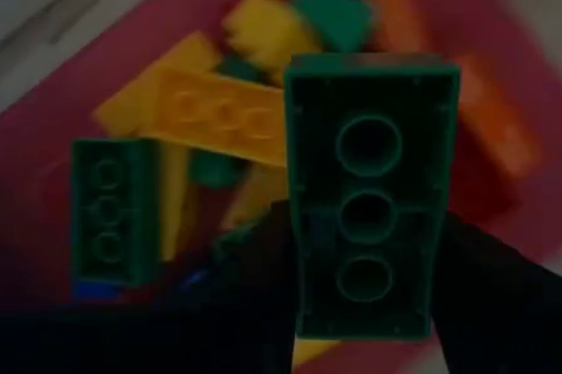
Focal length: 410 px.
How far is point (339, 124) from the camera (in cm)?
8.3
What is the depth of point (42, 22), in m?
0.227
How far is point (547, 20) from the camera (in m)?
0.235
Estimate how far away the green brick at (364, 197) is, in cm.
8.1
